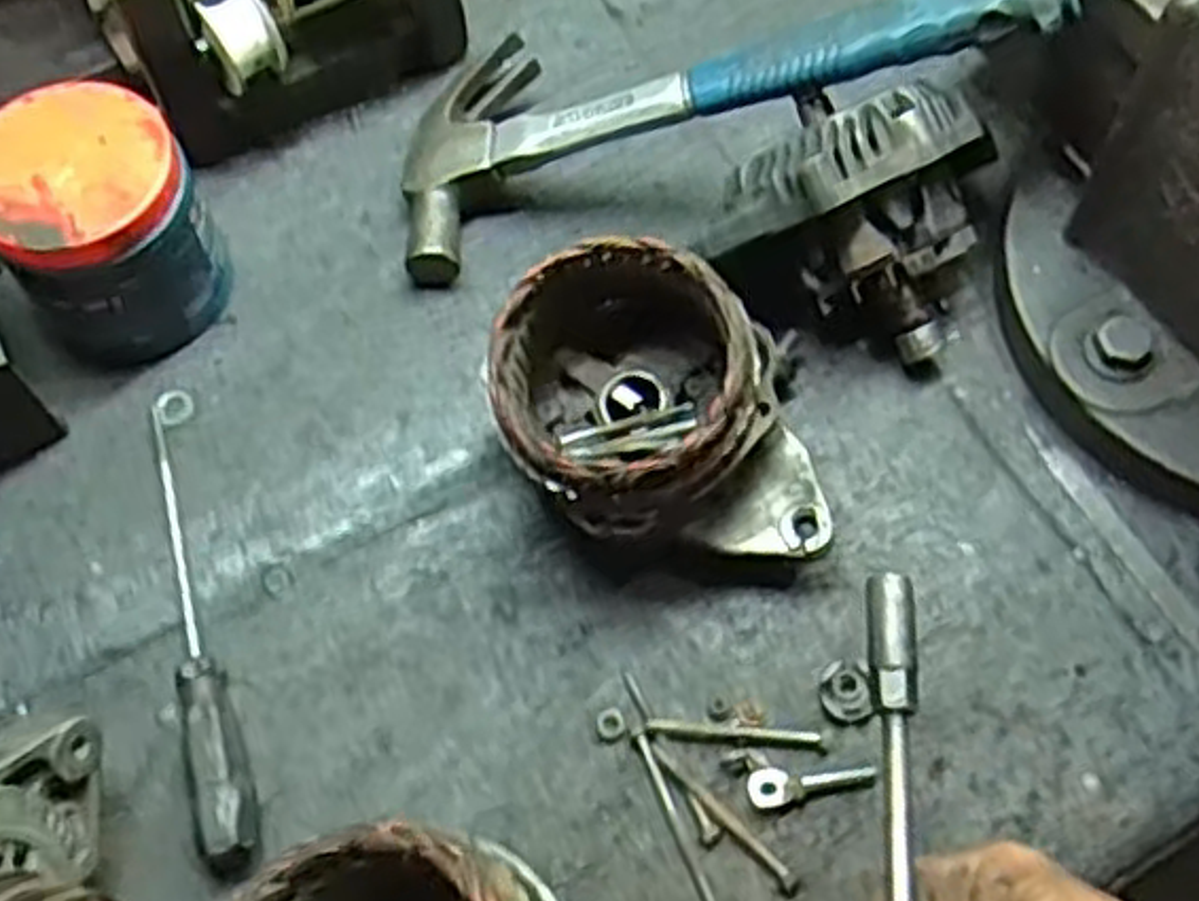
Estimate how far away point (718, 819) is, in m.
0.52
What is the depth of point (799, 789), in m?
0.52
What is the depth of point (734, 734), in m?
0.53
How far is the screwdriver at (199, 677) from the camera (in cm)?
55.3
